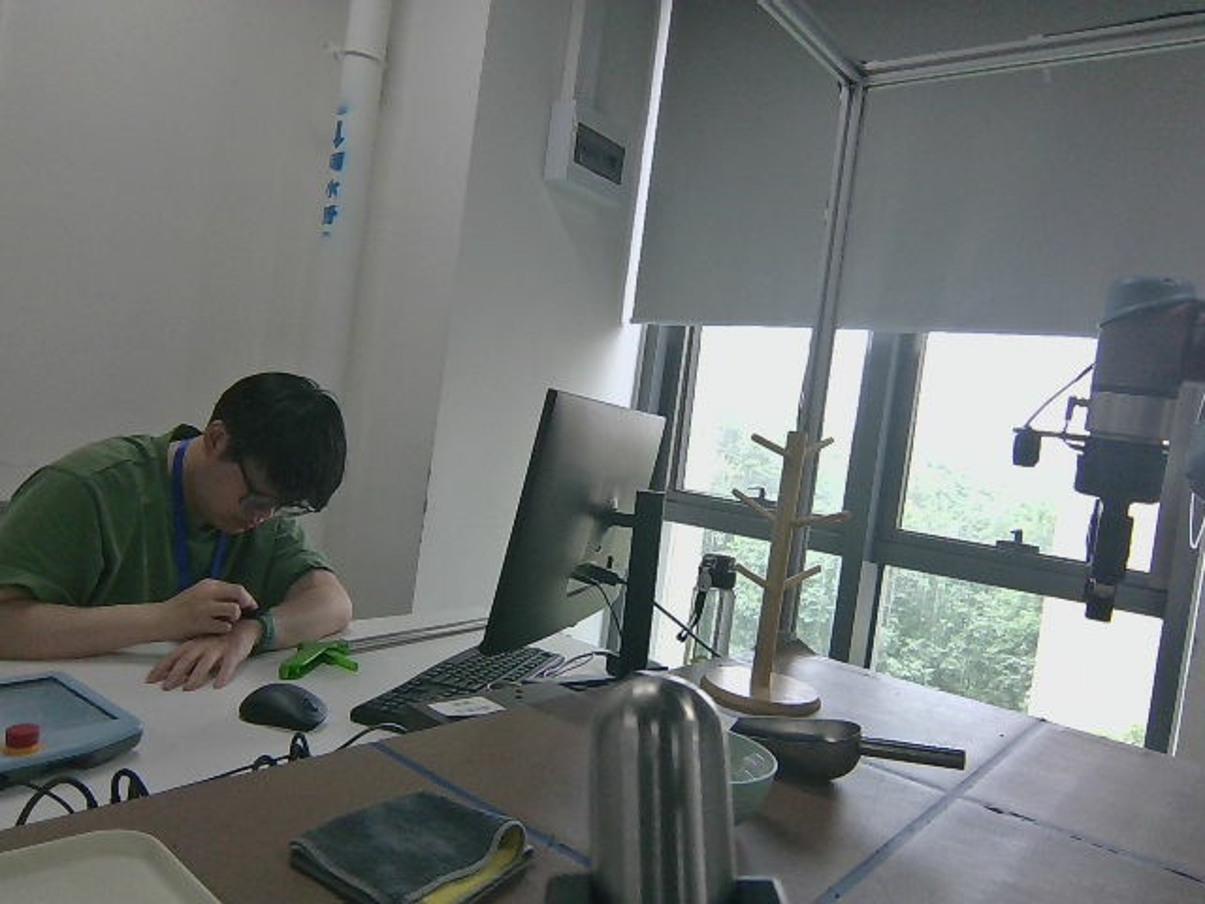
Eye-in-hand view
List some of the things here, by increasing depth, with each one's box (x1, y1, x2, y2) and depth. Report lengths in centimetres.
- gray cloth: [290, 791, 531, 904]; 58.3 cm
- light green bowl: [727, 733, 778, 823]; 73.2 cm
- black frying pan: [731, 716, 966, 780]; 83.8 cm
- red emergency stop button: [4, 723, 40, 755]; 84.9 cm
- black computer mouse: [239, 682, 328, 731]; 109.6 cm
- black computer monitor: [480, 390, 665, 674]; 121.1 cm
- green plastic clamp: [279, 640, 358, 680]; 132.9 cm
- black keyboard: [350, 648, 565, 725]; 133.4 cm

